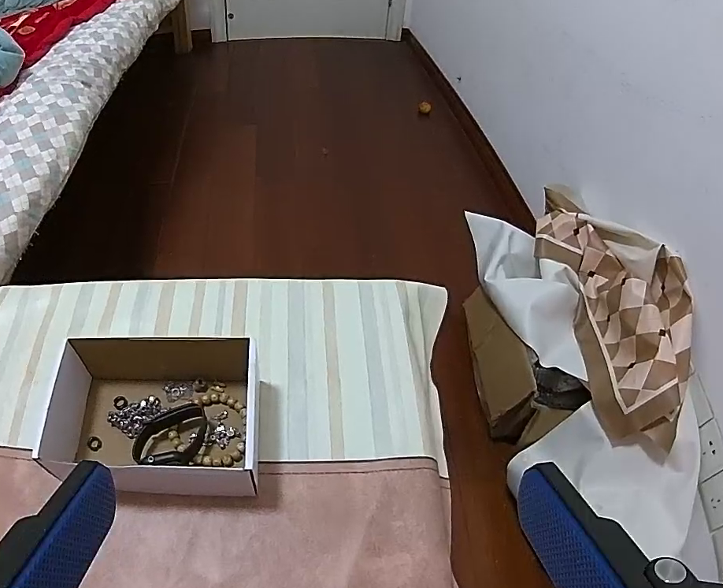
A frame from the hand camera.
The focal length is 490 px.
How far into the scene is the spot at 173,527, counting from the camera?
A: 75.8 cm B: 35.3 cm C: 16.4 cm D: 7.6 cm

B

Please report the distance between the lens and the box at pixel 60,407.
A: 71.2 cm B: 143.5 cm C: 289.3 cm D: 35.3 cm

D

So how far away from us is the spot at 143,222 in this picture?
A: 226.0 cm B: 121.9 cm

B

I want to know how far the spot at 502,180 is from the box at pixel 60,407.
A: 244.5 cm B: 135.6 cm

B

From the camera's point of view, which is nearer: the spot at 38,273 or the spot at 280,174?
A: the spot at 280,174 B: the spot at 38,273

B

is the spot at 502,180 behind the spot at 636,142 depth-wise
A: No B: Yes

B

the depth at the spot at 260,19?
A: 371.5 cm B: 206.6 cm

B

